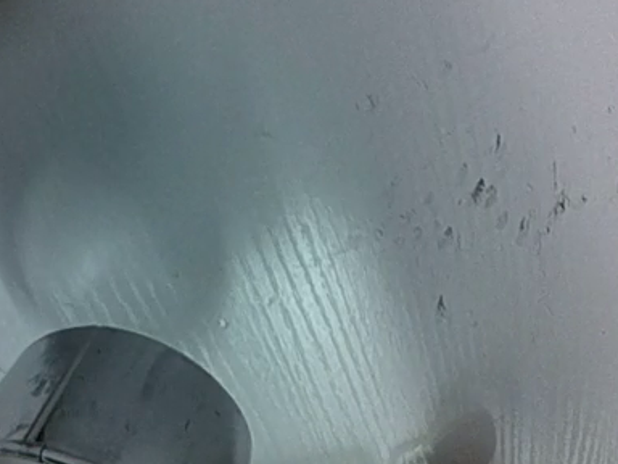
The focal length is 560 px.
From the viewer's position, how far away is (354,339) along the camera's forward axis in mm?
149

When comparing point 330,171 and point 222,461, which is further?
point 330,171

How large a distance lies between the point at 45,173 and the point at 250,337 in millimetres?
68

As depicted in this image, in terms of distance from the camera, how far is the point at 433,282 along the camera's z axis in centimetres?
14.5

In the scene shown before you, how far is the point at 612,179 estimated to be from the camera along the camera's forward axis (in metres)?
0.139

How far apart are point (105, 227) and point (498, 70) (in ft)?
0.335

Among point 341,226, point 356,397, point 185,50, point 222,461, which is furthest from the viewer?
point 356,397

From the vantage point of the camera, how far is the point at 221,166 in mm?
126

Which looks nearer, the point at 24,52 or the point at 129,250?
the point at 24,52

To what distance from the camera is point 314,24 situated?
4.56 inches

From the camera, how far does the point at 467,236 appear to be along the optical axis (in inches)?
5.53

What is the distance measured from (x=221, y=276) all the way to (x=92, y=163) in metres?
0.042

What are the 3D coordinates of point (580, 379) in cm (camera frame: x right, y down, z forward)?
(9.2, 4.8, 16.7)

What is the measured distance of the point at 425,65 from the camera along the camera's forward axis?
0.400ft

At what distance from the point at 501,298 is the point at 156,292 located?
0.308 ft

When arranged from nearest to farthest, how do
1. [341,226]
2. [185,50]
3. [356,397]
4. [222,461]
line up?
[222,461] < [185,50] < [341,226] < [356,397]

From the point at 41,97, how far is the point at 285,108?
0.056 meters

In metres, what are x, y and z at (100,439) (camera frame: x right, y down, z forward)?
(-0.030, 0.031, 0.074)

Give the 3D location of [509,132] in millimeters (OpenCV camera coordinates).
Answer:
(50, -24, 131)

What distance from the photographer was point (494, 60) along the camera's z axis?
0.404 feet

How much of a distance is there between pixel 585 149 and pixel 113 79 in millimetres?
119

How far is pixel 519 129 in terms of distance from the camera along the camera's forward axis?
0.131 meters
